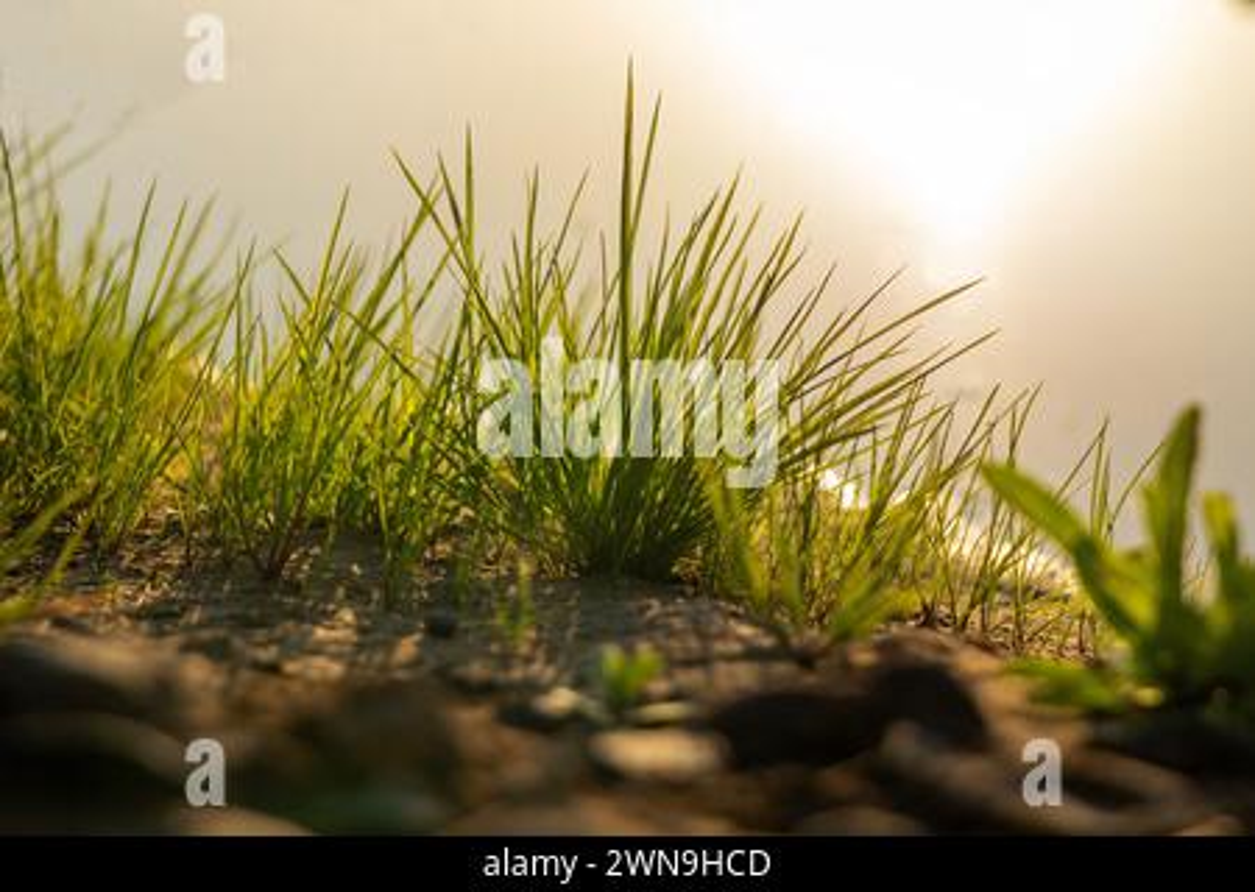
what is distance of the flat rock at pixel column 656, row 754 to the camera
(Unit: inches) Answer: 26.7 in
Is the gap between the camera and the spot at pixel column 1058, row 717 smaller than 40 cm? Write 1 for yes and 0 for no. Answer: 0
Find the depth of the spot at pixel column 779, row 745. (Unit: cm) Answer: 70.4 cm
